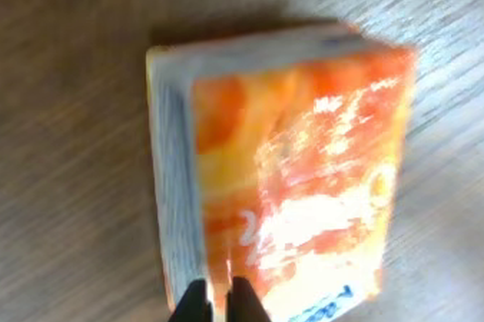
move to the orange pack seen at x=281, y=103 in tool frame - Right 1.1 centimeters, up 4.1 centimeters, forward 0.7 centimeters.
